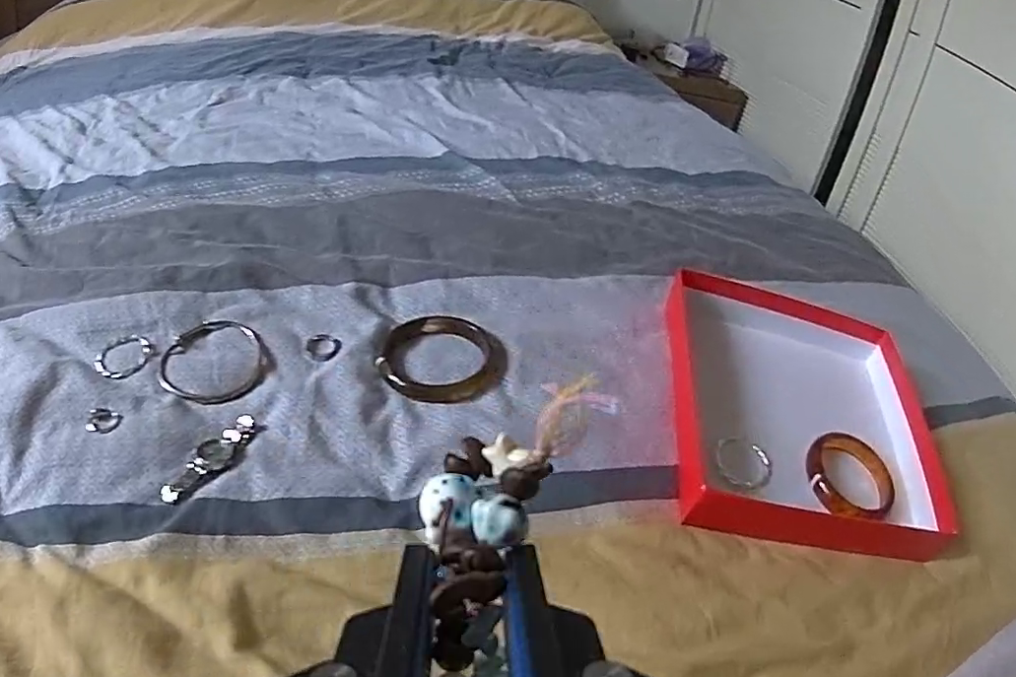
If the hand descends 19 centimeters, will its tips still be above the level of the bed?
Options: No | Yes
No
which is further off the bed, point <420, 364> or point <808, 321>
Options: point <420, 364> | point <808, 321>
point <808, 321>
